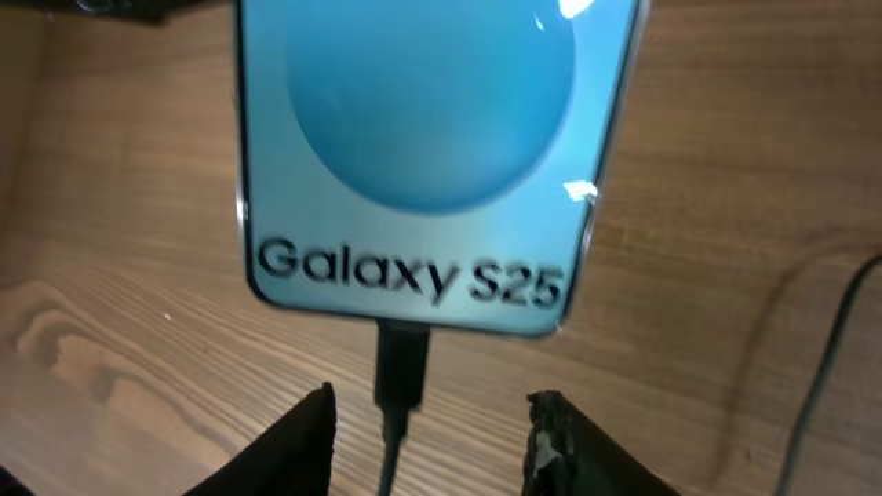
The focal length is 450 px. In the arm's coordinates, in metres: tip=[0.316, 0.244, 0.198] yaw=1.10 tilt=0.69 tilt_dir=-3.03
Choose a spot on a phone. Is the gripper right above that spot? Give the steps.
Phone: pixel (430, 105)
Where the gripper would land: (572, 342)
Offset right in the picture ≈ 0.007 m, ignoring height (the point only appears left of the landing spot because of the viewpoint)
Offset up in the picture ≈ 0.060 m
Picture right, in the arm's axes = (cos(yaw), sin(yaw)) = (cos(1.10), sin(1.10)) = (0.454, 0.891)
Picture up, in the arm's axes = (-sin(yaw), cos(yaw)) = (-0.891, 0.454)
Move = offset right × picture right + offset up × picture up = 0.007 × (0.454, 0.891) + 0.060 × (-0.891, 0.454) = (-0.050, 0.033) m
New position = tip + move = (0.316, 0.244) + (-0.050, 0.033) = (0.266, 0.277) m
Distance to move = √((-0.050)² + 0.033²) = 0.060 m
Lined up (within 0.02 m)? 0.060 ≥ 0.02, so no
